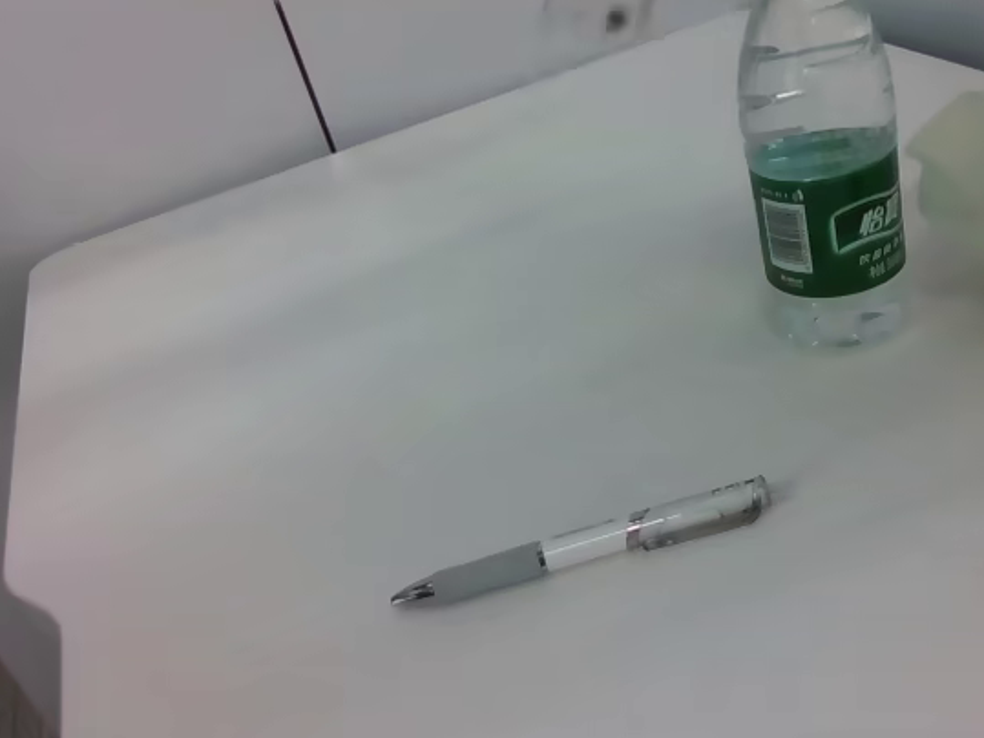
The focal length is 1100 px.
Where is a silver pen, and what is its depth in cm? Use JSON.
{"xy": [586, 541], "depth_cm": 39.0}
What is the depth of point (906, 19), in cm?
79.7
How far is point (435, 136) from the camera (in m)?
0.818
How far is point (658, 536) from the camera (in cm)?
38.7
